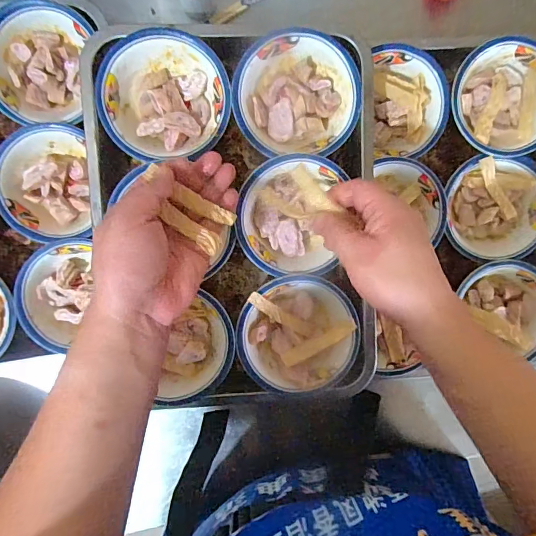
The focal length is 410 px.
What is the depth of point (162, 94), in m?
0.40
